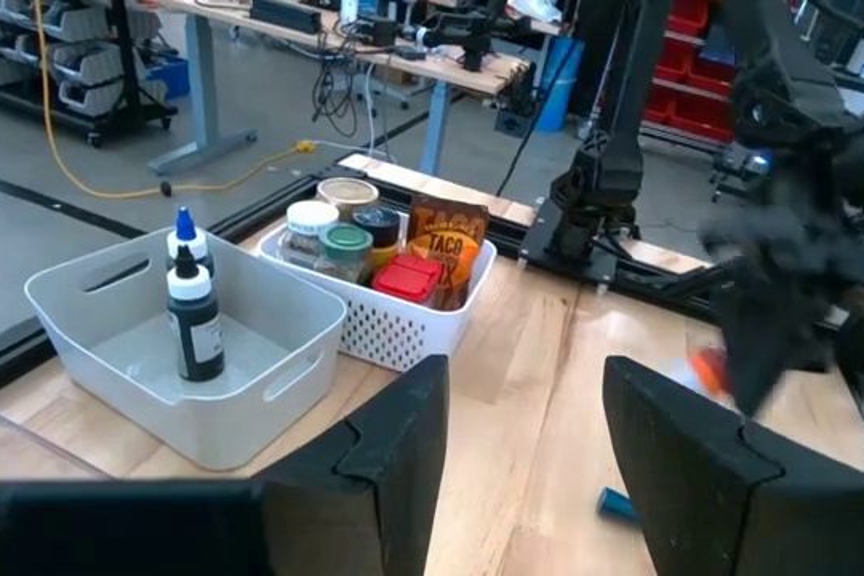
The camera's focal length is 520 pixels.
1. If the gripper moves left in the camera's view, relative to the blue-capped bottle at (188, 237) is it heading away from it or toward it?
toward it
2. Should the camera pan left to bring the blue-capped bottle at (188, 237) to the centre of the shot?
yes
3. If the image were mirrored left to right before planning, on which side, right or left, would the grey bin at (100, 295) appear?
right
